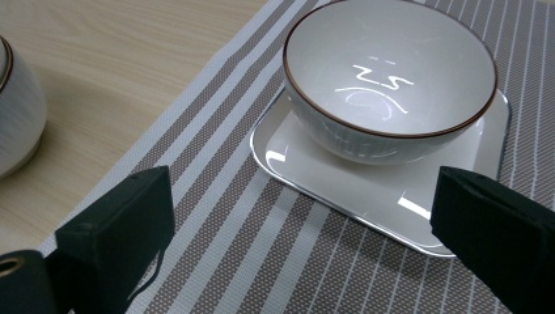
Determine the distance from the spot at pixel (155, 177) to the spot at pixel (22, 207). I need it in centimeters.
18.0 centimeters
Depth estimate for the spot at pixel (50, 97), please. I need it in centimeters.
24.2 centimeters
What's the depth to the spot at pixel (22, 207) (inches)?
7.5 inches
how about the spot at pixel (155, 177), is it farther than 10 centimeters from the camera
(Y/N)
N
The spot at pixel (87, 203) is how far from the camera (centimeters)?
19.0 centimeters
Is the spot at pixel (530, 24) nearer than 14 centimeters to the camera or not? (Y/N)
N
